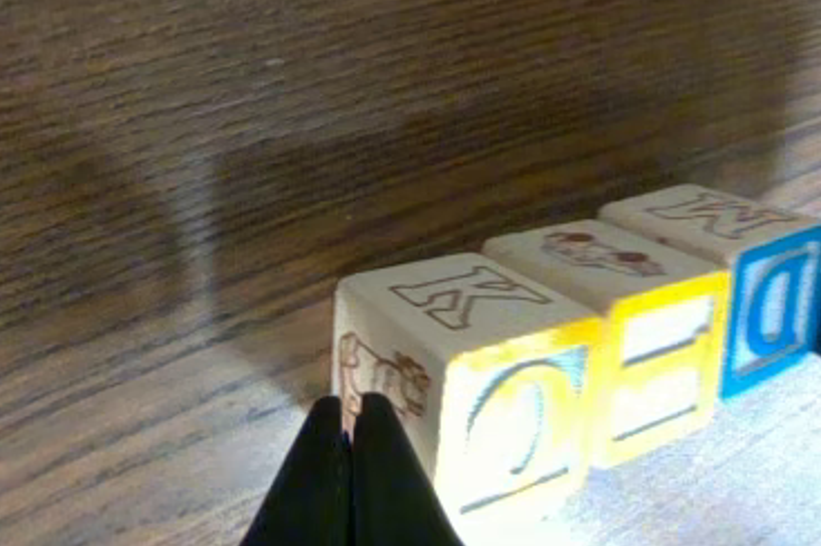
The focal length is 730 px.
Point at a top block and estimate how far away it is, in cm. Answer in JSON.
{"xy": [761, 240], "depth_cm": 12.8}
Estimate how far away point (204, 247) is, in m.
0.107
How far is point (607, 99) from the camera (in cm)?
14.3
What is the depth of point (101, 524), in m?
0.109
